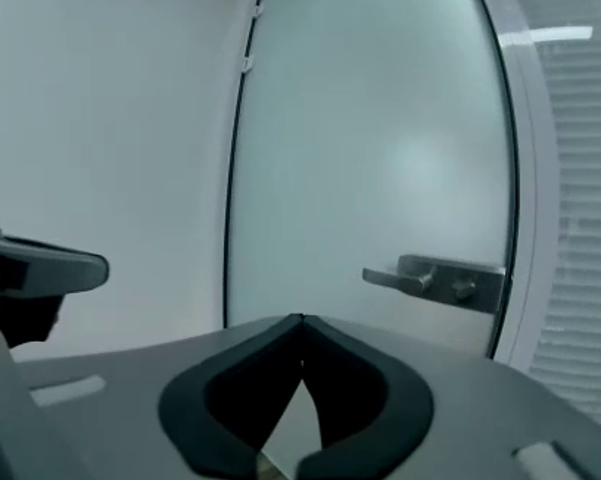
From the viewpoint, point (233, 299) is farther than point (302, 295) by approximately 0.29m.
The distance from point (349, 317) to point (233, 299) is 0.53m.
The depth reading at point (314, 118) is 0.51m.
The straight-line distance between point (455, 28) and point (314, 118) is 0.37m.
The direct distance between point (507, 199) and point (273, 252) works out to 0.56m.
